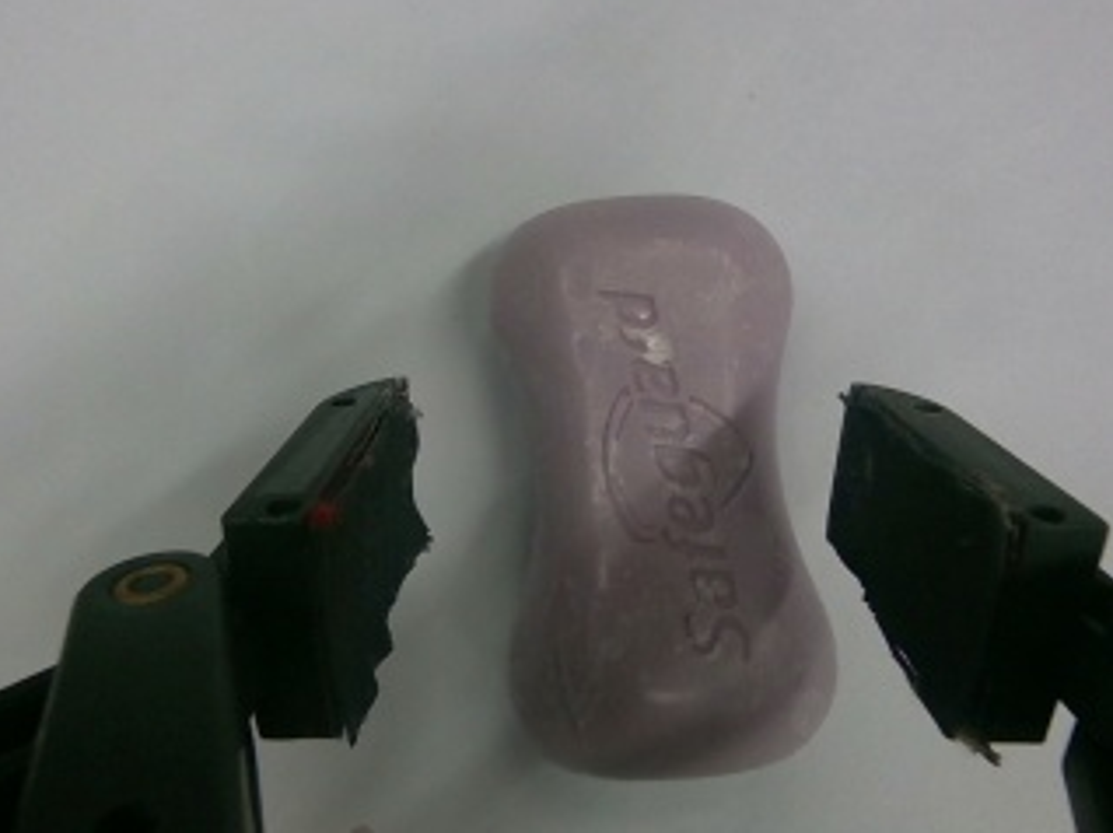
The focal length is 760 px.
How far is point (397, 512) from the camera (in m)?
0.095
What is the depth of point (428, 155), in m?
0.155
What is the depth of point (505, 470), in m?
0.144
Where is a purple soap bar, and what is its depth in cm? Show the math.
Pixel: (673, 652)
Edges: (650, 197), (678, 774)
Size in pixels = √((678 − 650)² + (774 − 197)²) = 578 px
Actual size ≈ 9.0 cm
Depth = focal length × actual size / size in pixels = 760 × 9.0 / 578 = 11.8 cm
